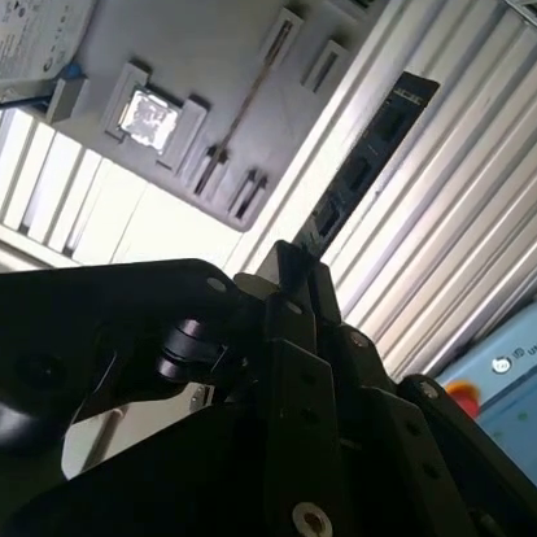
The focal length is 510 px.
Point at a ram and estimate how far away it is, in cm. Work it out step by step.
Position in the image: (370, 155)
Edges: (306, 245), (422, 78)
Apparent size = √((422 − 306)² + (245 − 78)²) = 203 px
Physical size ≈ 5.6 cm
Distance from the camera = focal length × physical size ÷ apparent size = 510 × 5.6 ÷ 203 = 14.1 cm
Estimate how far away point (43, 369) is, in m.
0.072
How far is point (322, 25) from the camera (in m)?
0.351
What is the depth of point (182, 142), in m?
0.378
